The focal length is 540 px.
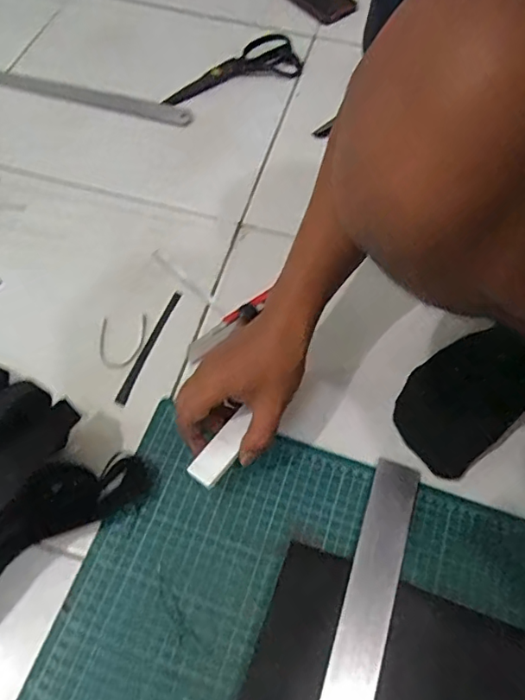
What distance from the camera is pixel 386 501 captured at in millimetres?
485

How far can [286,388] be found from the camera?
17.48 inches

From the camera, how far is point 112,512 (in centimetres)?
46.9

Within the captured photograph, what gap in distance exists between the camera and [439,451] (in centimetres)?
51.0

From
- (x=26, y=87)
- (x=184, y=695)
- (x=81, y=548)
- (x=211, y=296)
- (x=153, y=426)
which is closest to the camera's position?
(x=184, y=695)

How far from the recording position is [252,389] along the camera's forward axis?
438 mm

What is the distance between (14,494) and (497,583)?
0.413 meters

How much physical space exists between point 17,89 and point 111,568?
633 mm

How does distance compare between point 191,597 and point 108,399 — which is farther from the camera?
point 108,399

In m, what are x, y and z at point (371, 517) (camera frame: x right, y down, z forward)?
(0.097, 0.148, 0.475)

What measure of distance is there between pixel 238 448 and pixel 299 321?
0.387 ft

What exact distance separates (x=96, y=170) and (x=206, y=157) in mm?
140

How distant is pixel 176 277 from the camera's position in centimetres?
60.0

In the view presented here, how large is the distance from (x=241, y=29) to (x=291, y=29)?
163 mm

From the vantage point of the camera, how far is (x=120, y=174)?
0.676m

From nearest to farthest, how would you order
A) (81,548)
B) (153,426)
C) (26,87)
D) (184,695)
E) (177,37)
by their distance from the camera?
(184,695), (81,548), (153,426), (26,87), (177,37)

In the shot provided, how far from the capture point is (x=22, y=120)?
2.282 ft

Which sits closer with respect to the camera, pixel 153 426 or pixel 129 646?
pixel 129 646

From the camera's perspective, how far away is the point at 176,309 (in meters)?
0.578

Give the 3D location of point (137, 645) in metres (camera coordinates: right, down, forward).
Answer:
(-0.099, 0.234, 0.427)

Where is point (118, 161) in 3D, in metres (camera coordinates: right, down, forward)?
(-0.182, -0.238, 0.679)

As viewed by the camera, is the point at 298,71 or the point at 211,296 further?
the point at 298,71

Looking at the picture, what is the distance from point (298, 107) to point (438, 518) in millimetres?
557
